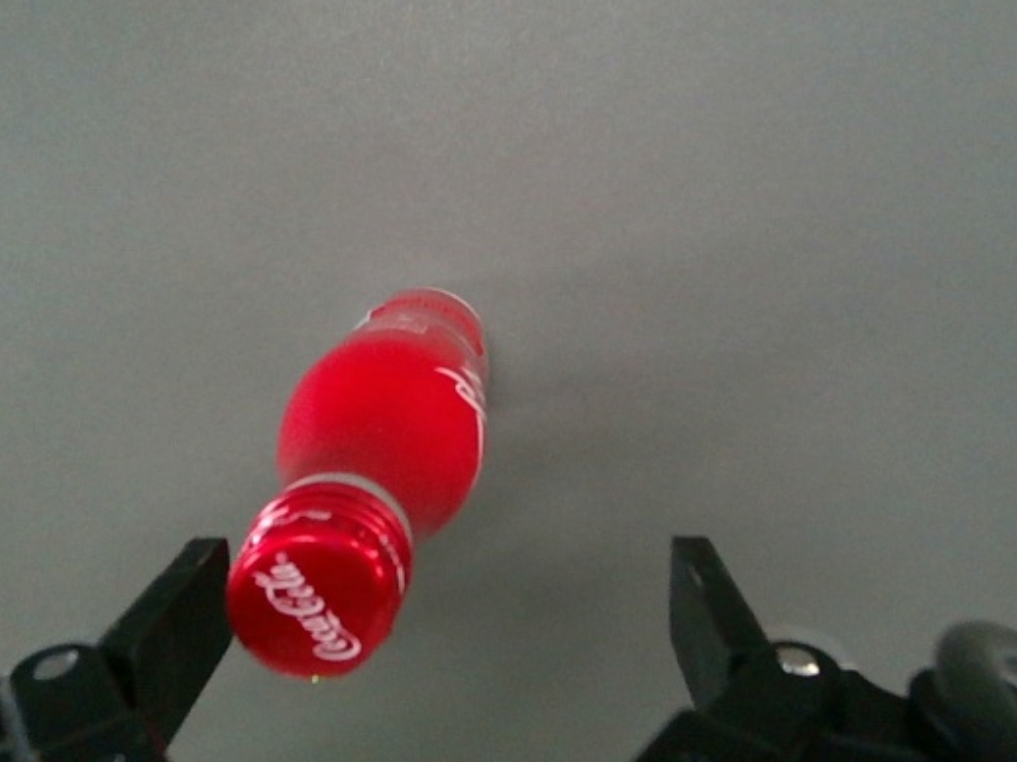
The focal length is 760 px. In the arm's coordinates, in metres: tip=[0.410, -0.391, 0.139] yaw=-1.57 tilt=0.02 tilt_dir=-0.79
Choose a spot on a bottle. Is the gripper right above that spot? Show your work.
Bottle: at (387, 429)
Going straight down, the gripper lands at: (444, 537)
Offset right in the picture ≈ -0.011 m
Offset up in the picture ≈ 0.026 m
Picture right, in the arm's axes = (cos(yaw), sin(yaw)) = (cos(-1.57), sin(-1.57)) = (0.001, -1.000)
Picture up, in the arm's axes = (-sin(yaw), cos(yaw)) = (1.000, 0.001)
Move = offset right × picture right + offset up × picture up = -0.011 × (0.001, -1.000) + 0.026 × (1.000, 0.001) = (0.026, 0.011) m
Target = tip + move = (0.410, -0.391) + (0.026, 0.011) = (0.436, -0.380) m
Length of the move = √(0.026² + 0.011²) = 0.028 m
Lined up (within 0.02 m)? 0.028 ≥ 0.02, so no
